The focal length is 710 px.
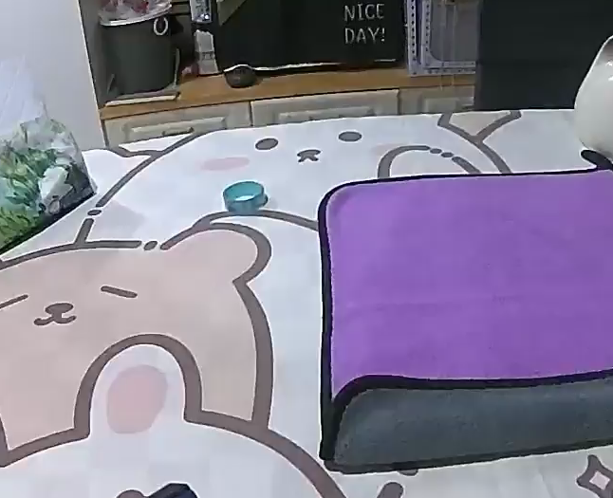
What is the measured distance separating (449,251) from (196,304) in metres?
0.200

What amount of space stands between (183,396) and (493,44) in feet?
3.650

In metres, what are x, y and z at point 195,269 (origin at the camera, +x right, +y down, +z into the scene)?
(-0.091, 0.016, 0.574)

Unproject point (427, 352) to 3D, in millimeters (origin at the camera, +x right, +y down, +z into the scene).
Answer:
(79, 68, 458)

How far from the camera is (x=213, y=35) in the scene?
7.505ft

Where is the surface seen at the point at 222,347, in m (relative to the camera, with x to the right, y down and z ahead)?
(-0.059, 0.068, 0.491)

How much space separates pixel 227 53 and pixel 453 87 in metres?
0.757

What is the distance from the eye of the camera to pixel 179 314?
0.528 m

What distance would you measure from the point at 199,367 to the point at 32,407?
0.403 ft

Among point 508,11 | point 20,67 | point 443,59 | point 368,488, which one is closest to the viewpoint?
point 368,488

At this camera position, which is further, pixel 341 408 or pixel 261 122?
pixel 261 122

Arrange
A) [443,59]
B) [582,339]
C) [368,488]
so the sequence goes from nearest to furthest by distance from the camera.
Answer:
1. [368,488]
2. [582,339]
3. [443,59]

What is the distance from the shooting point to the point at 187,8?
7.899 feet

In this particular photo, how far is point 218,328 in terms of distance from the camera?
51.0 cm

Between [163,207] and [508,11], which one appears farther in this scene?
[508,11]

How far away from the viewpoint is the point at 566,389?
40.2 cm

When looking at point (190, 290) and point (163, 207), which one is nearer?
point (190, 290)

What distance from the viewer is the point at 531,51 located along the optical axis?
4.454 feet

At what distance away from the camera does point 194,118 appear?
232.4 centimetres

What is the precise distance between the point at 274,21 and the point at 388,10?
14.53 inches

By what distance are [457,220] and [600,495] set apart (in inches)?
11.39

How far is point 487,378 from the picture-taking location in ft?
1.383

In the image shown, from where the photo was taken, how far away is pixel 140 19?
2208mm
